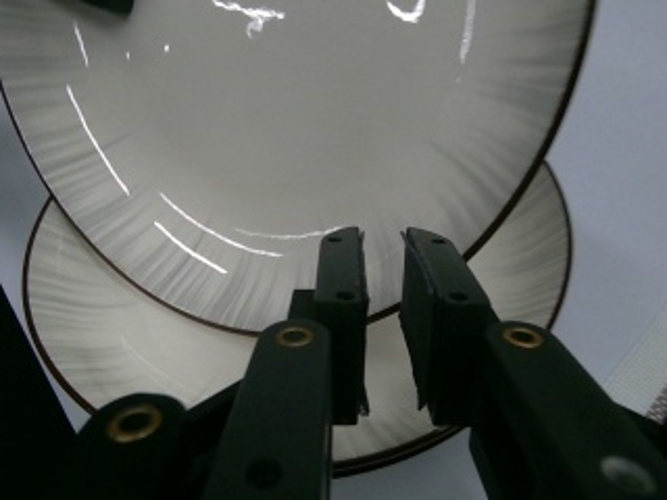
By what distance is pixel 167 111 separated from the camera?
6.58 inches

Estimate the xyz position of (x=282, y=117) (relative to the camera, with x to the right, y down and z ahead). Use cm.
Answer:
(-1.8, -4.7, 16.1)

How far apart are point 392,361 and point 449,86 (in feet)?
0.30

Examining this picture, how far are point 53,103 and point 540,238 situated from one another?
0.18 metres

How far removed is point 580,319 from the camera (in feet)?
0.55

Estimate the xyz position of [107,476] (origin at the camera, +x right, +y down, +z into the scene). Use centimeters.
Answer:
(-2.4, 2.4, 4.8)

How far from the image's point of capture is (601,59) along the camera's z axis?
28.1 cm

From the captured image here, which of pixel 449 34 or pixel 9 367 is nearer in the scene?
pixel 449 34

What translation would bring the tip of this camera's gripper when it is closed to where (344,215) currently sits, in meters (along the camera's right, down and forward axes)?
(-0.007, -0.018, 0.046)

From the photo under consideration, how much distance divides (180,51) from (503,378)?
15.3 cm

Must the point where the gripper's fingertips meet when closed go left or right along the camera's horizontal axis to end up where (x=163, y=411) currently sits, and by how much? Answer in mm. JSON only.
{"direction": "left", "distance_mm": 33}

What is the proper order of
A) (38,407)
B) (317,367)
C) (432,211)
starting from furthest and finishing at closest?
(38,407)
(432,211)
(317,367)

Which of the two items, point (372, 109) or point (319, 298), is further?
point (372, 109)

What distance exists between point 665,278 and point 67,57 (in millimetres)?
242

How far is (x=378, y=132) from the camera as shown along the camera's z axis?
0.15 m

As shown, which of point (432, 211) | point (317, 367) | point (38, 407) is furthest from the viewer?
point (38, 407)

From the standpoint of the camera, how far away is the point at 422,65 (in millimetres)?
142

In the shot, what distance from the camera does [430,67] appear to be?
0.463 ft

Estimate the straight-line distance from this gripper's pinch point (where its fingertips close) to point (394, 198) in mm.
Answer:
44

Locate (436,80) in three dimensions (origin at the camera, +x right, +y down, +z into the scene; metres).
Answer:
(0.032, -0.053, 0.141)

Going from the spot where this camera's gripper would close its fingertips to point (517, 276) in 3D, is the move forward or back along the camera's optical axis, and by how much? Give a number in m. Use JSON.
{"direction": "forward", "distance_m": 0.038}

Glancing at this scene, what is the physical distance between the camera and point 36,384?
0.16m

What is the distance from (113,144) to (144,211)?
0.089 feet

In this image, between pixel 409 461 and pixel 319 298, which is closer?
pixel 319 298

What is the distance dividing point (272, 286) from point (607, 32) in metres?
0.30

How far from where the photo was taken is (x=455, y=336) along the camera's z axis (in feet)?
0.24

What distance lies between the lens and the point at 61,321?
0.482 ft
